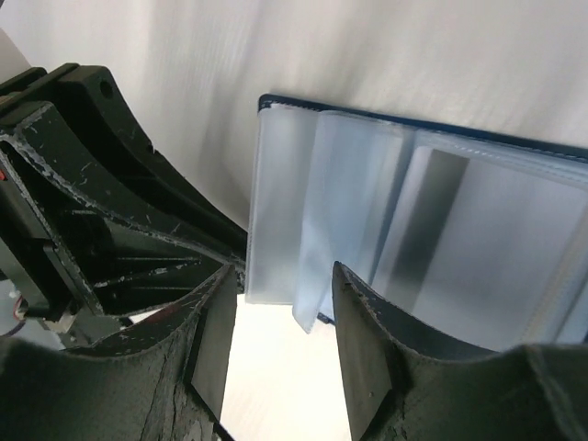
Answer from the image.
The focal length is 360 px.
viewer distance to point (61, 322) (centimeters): 15.8
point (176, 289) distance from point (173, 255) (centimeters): 2.3
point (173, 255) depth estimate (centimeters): 16.5
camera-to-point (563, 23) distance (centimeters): 10.8
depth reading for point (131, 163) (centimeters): 15.9
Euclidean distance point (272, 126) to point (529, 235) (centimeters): 11.4
